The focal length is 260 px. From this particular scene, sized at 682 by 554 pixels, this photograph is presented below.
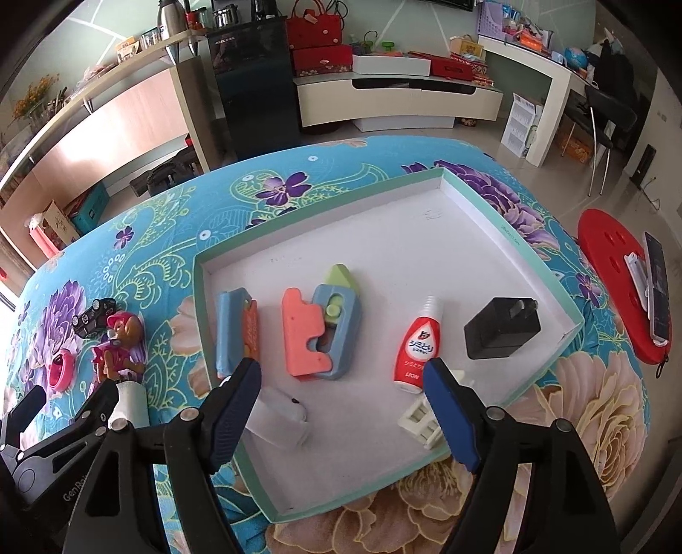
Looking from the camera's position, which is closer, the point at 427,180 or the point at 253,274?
the point at 253,274

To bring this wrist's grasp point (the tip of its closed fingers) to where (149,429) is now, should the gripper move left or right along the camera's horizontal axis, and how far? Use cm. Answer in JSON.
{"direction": "left", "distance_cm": 6.4}

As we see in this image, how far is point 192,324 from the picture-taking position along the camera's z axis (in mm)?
213

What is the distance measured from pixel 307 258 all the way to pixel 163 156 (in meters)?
1.58

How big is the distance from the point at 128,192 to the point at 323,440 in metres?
1.76

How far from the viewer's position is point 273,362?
0.19 meters

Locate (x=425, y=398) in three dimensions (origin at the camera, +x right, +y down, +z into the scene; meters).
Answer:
(0.060, 0.074, 0.165)

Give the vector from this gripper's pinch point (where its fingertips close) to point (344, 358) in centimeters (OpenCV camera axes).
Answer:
(0.2, 0.8, 4.6)

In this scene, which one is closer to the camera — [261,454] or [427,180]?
[261,454]

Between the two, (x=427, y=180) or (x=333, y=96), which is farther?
(x=333, y=96)

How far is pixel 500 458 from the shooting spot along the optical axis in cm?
5.0

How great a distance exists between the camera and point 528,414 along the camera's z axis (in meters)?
0.15

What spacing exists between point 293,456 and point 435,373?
122 millimetres

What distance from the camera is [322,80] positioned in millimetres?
909

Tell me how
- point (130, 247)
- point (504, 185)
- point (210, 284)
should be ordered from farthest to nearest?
point (504, 185) > point (130, 247) > point (210, 284)

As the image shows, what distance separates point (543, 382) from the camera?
16.2 cm

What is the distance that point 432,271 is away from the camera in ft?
0.74

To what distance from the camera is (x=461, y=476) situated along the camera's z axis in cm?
13.6

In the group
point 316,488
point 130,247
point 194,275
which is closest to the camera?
point 316,488

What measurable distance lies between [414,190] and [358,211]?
74 mm

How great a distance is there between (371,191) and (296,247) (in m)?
0.10

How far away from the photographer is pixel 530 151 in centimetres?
111.2

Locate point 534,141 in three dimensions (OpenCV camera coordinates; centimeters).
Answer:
(117.4, -91.5, 104.9)

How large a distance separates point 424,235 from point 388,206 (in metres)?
0.05

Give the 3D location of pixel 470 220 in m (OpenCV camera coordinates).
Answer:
(0.146, -0.081, 0.259)

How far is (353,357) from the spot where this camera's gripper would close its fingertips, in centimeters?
6.3

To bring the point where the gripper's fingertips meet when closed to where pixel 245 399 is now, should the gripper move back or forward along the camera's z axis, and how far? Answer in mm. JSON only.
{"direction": "back", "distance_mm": 38}
